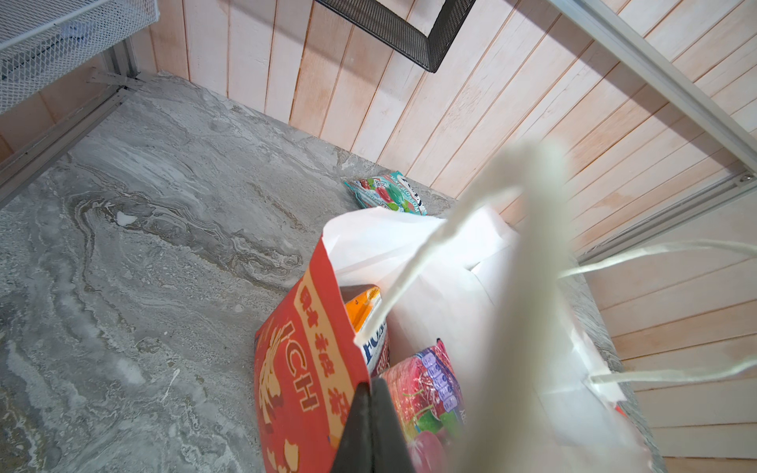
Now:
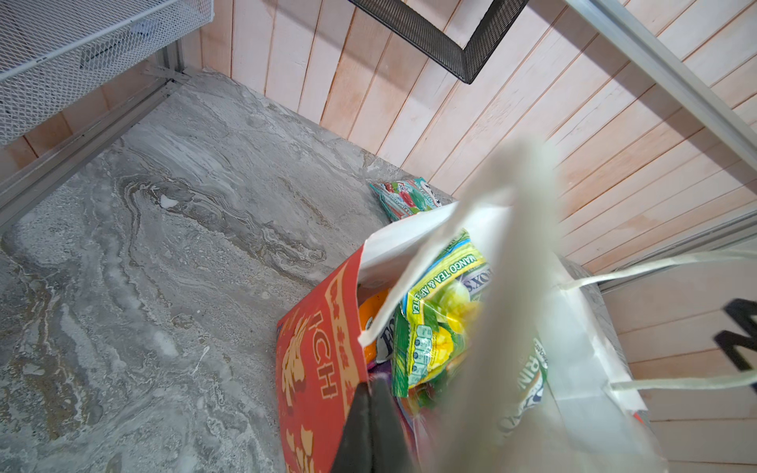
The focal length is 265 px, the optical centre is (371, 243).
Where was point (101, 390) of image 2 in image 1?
[59, 430]
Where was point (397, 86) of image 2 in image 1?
[364, 80]
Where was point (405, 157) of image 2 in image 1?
[380, 152]
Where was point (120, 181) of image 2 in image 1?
[69, 201]
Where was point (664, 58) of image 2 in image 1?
[627, 35]
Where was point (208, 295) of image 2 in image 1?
[175, 314]
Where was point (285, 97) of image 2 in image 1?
[250, 98]
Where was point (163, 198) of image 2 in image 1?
[120, 214]
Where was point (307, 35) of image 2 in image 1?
[266, 31]
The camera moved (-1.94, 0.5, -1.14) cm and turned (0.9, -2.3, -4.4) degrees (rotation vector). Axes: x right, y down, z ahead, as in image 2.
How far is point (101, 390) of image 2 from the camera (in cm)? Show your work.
In image 1: (59, 430)
Lens distortion: small, but non-square pixels can throw off triangulation
Depth ≈ 25.3 cm
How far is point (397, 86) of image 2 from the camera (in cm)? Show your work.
In image 1: (364, 80)
Lens distortion: small, but non-square pixels can throw off triangulation
Depth ≈ 50.3 cm
